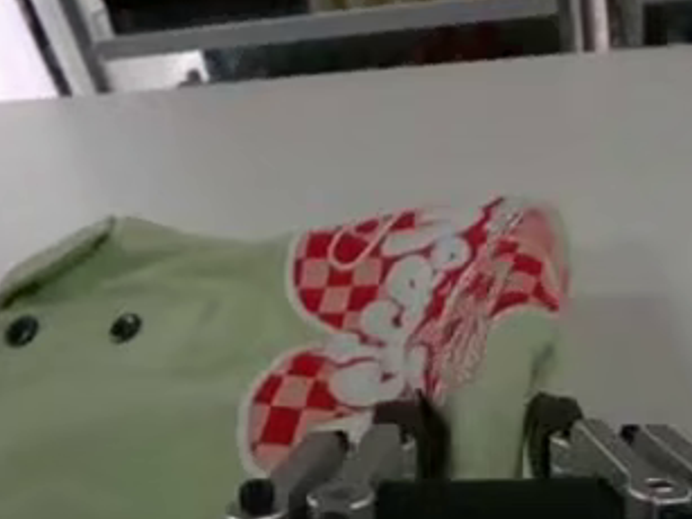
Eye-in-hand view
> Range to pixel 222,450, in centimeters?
26.4 cm.
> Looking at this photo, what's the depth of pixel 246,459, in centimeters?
26.9 cm.
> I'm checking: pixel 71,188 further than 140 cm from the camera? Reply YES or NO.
NO.
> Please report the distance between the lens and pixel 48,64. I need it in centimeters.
143.6 cm.
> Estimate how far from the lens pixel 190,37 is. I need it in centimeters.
137.3 cm.
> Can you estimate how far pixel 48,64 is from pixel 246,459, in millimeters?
1335 mm.
